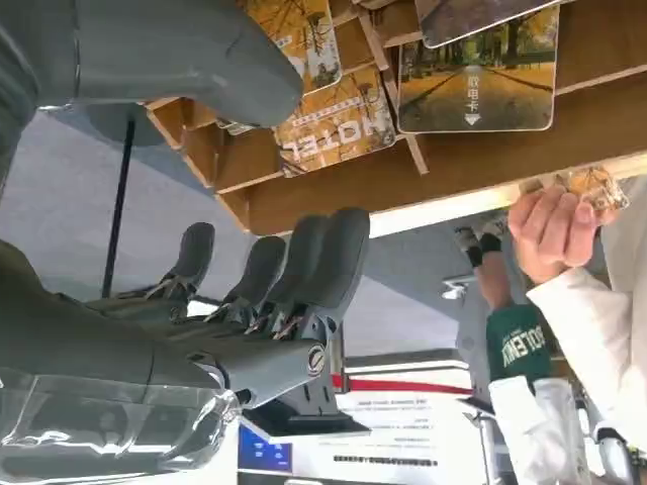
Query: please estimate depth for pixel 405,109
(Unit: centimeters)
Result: 17.0cm, roughly.
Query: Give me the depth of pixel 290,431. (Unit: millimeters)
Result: Its depth is about 1088mm.
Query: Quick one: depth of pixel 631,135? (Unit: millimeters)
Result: It's 171mm away.
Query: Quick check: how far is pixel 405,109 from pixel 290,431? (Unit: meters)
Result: It comes to 1.065m.
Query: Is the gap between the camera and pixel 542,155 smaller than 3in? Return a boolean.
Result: false
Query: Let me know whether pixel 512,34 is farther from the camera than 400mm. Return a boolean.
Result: false
